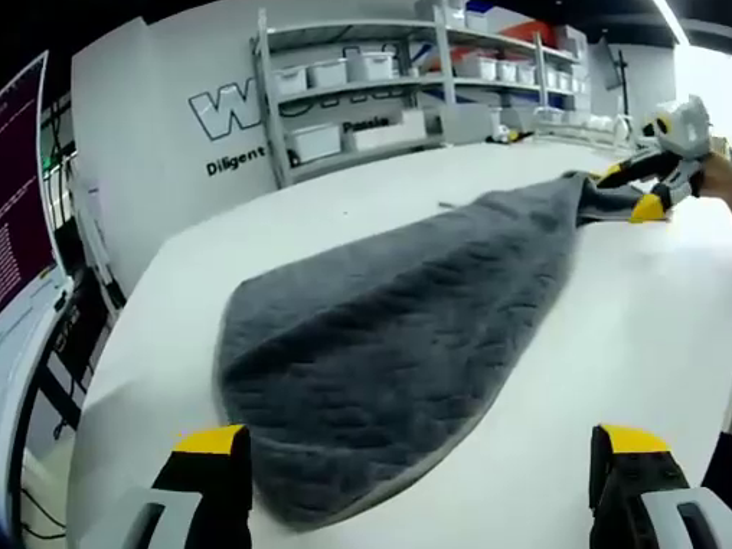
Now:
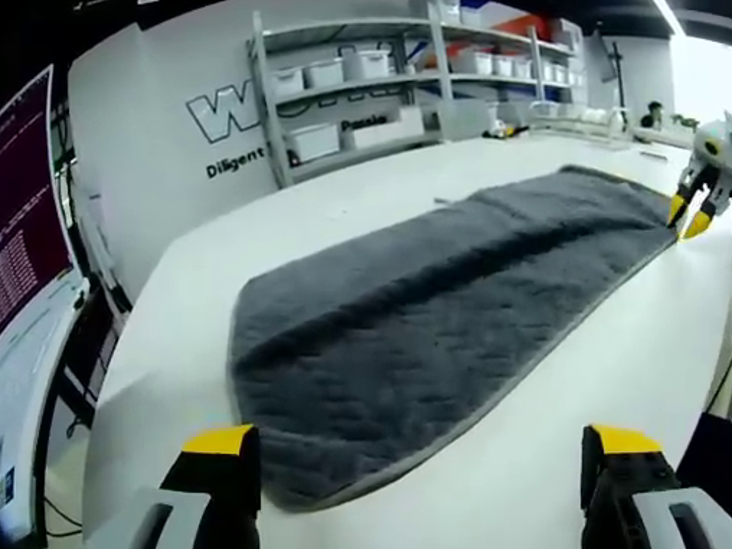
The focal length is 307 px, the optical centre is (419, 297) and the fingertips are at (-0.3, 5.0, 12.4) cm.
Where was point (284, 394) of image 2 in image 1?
[277, 403]
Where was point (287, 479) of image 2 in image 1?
[290, 492]
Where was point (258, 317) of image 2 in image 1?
[249, 324]
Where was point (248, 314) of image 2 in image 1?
[239, 320]
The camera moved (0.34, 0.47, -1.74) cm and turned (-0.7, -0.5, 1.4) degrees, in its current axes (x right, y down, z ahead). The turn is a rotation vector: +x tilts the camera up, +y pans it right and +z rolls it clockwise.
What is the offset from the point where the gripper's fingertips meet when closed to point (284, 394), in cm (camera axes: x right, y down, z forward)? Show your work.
In image 1: (277, 403)
Lens distortion: too large to triangulate
Depth ≈ 19.6 cm
Right of the camera ≈ -9.6 cm
Down from the camera ≈ 6.9 cm
From the fingertips = (right, down, depth) - fingertips = (-9.6, 6.9, 19.6) - (-0.3, 5.0, 12.4) = (-9.3, 1.9, 7.2) cm
Between the fingers? no
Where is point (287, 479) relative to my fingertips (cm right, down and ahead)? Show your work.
In image 1: (290, 492)
Lens distortion: too large to triangulate
Depth ≈ 14.1 cm
Right of the camera ≈ -7.5 cm
Down from the camera ≈ 10.4 cm
From the fingertips = (right, down, depth) - fingertips = (-7.5, 10.4, 14.1) - (-0.3, 5.0, 12.4) = (-7.2, 5.4, 1.7) cm
Between the fingers? no
